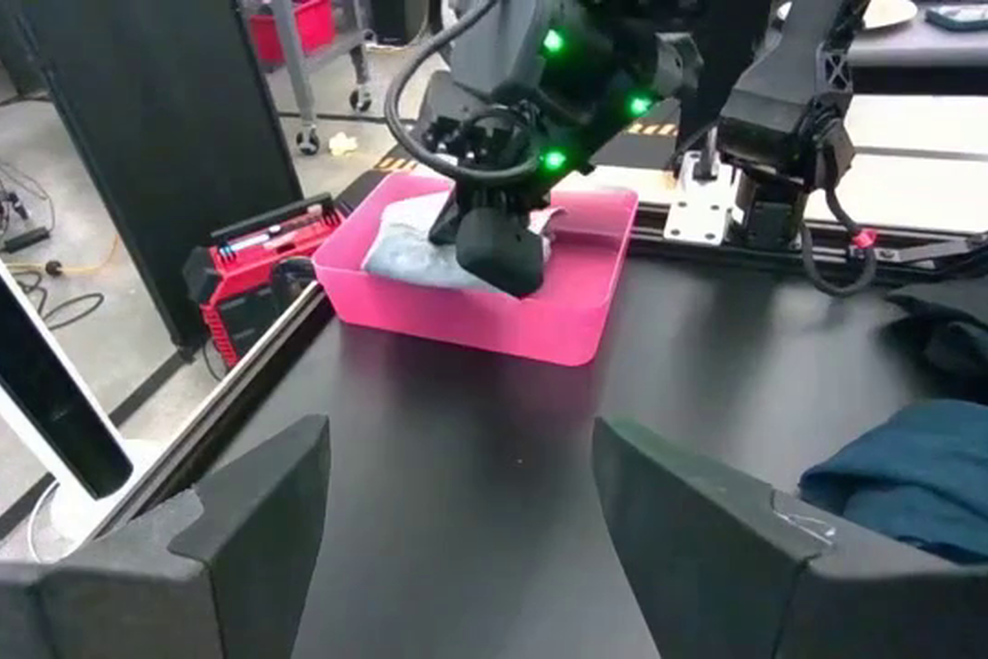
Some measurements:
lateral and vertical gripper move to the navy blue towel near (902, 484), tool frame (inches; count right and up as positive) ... (10.1, -5.1)
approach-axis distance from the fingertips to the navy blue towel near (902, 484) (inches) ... 6.9
